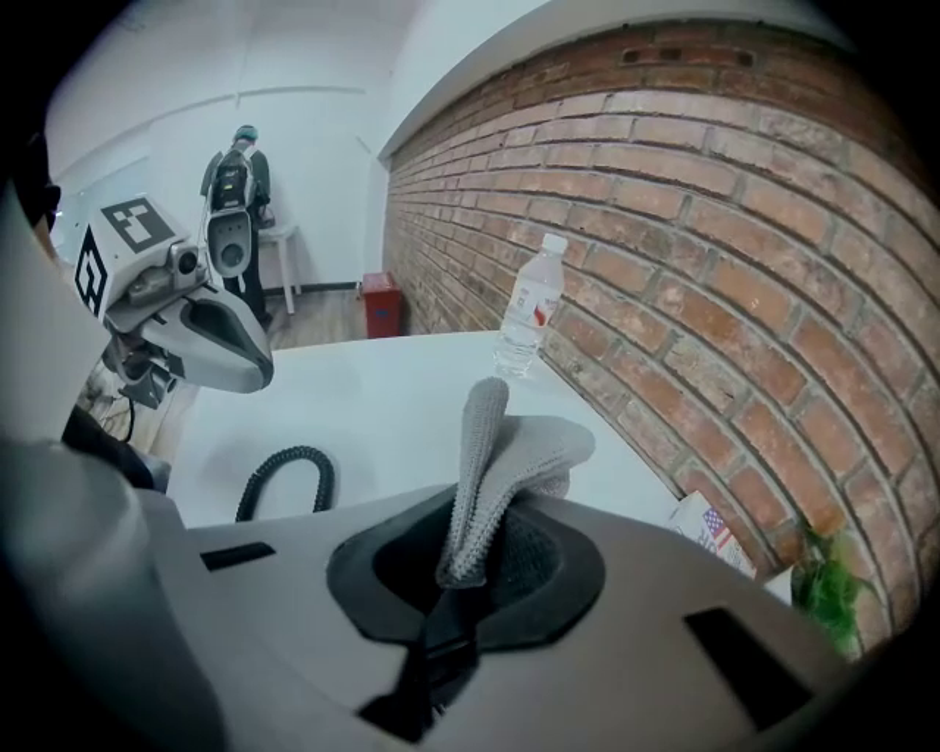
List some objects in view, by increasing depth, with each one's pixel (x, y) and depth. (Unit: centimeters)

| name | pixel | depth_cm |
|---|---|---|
| clear plastic water bottle | [539, 285] | 27.6 |
| red bin | [381, 295] | 116.7 |

